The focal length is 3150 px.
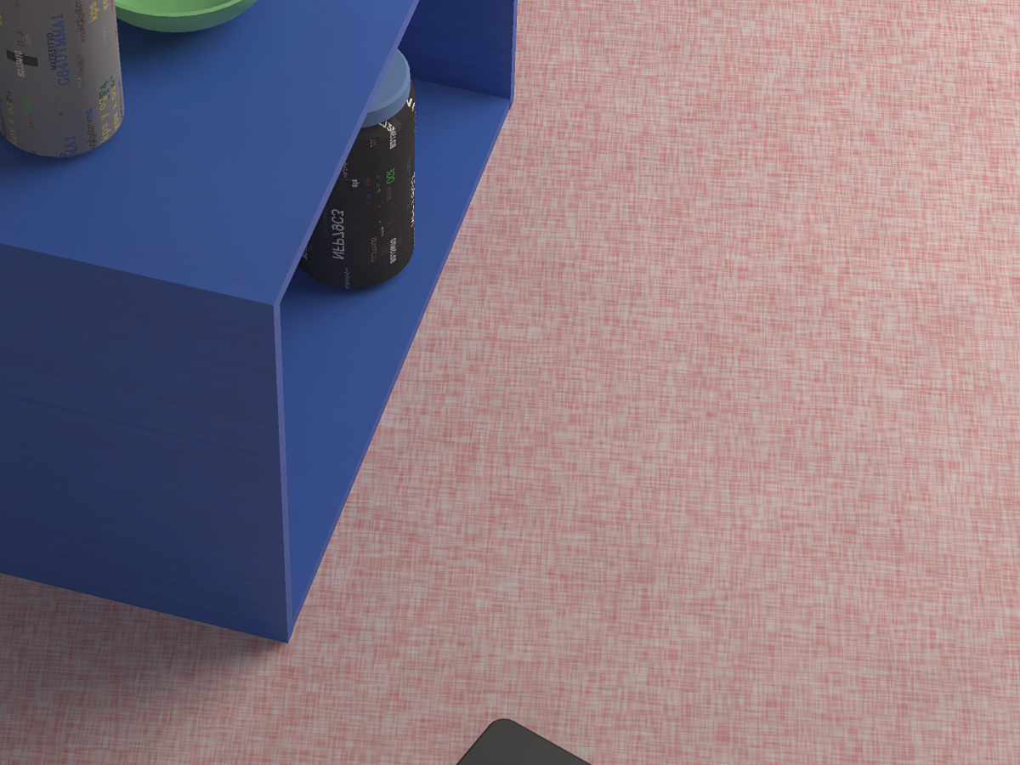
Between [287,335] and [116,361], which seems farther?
[287,335]

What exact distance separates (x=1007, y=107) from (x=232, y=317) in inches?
27.47

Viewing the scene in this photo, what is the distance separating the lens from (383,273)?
191.9 cm

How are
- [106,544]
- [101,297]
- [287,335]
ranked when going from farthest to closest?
[287,335] → [106,544] → [101,297]

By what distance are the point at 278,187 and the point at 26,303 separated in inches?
5.56

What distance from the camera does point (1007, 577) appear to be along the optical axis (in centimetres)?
180.2

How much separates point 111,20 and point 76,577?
1.150 ft

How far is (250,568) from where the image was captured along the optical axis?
5.629 ft

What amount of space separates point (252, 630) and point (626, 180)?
1.406ft

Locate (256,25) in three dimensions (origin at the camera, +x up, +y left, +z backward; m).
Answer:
(0.192, 0.136, -1.691)

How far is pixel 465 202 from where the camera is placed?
198.1cm

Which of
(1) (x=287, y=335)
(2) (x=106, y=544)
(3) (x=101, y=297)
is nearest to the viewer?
(3) (x=101, y=297)

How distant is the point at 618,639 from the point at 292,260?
328 millimetres

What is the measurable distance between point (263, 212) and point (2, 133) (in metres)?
0.144

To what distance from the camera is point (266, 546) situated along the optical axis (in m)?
1.697

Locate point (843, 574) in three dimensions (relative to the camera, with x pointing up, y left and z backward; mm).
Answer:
(-110, -191, -1801)

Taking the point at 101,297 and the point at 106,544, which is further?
the point at 106,544

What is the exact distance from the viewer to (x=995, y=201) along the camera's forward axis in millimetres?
2007

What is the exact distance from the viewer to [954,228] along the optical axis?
199.0cm

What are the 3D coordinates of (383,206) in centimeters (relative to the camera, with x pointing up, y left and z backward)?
(10.5, 7.5, -187.7)

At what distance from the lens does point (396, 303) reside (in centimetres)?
192.2

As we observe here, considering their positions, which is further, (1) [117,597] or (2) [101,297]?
(1) [117,597]

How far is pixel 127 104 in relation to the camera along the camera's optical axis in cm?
164.7
